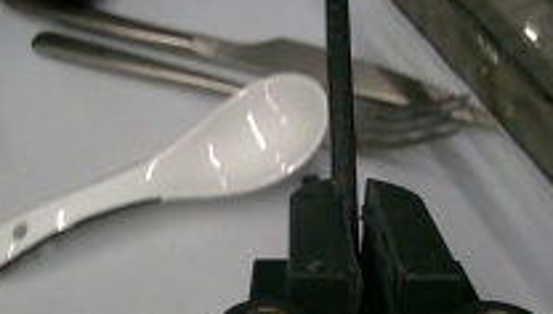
Depth to the black chopstick at x=338, y=35, please. Use m.

It's 0.109 meters away.

Depth to pixel x=219, y=307, please. Use m.

It's 0.190 meters away.

Depth to pixel x=171, y=280, please. Use m.

It's 0.197 meters away.

Depth to pixel x=155, y=33, please. Use m.

It's 0.255 meters away.

Depth to pixel x=11, y=182, please. Use m.

It's 0.226 meters away.

Depth to pixel x=221, y=1, please. Use m.

It's 0.272 meters away.

Pixel x=112, y=278 is how far from the camera? Use m.

It's 0.200 meters away.

